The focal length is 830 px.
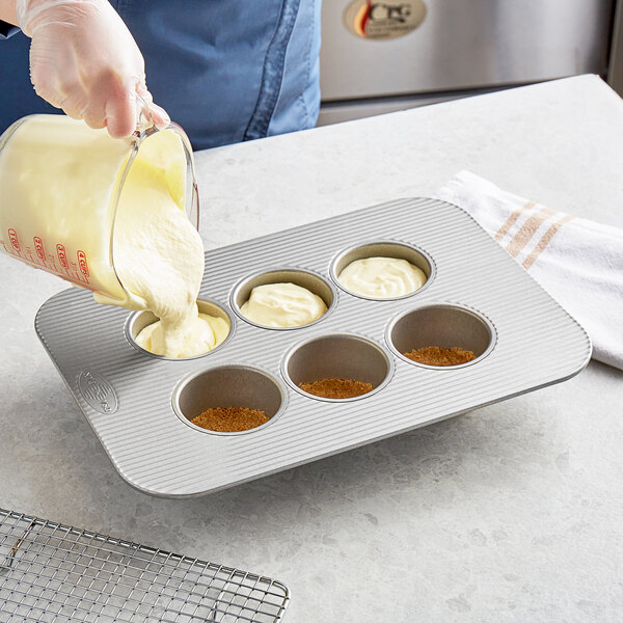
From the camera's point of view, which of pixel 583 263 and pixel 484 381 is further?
pixel 583 263

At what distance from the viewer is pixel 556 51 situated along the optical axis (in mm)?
2508

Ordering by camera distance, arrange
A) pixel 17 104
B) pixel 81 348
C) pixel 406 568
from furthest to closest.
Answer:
pixel 17 104
pixel 81 348
pixel 406 568

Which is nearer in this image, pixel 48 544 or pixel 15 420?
pixel 48 544

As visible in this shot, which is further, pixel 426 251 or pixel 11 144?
pixel 426 251

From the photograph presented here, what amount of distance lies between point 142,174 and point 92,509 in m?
0.39

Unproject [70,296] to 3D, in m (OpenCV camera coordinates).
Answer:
(-0.32, -0.02, 1.10)

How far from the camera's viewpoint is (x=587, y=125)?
1.56m

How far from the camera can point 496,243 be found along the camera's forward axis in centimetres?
114

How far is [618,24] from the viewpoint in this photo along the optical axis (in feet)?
8.04

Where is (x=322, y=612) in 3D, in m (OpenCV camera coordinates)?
(0.01, 0.29, 0.80)

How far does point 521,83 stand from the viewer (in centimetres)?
257

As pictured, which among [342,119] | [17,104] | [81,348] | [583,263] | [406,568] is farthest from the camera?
[342,119]

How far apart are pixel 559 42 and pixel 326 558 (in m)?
2.09

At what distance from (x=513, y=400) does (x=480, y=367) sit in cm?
11

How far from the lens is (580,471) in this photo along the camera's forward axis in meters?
0.93

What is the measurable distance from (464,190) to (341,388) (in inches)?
19.4

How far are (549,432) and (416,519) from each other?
8.3 inches

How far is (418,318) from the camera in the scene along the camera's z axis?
109 centimetres

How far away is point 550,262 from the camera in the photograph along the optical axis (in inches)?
48.8

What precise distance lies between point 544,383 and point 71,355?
564 millimetres

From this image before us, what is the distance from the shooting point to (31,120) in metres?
0.90

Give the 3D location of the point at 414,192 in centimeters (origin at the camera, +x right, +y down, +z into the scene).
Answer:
(18, -21, 143)
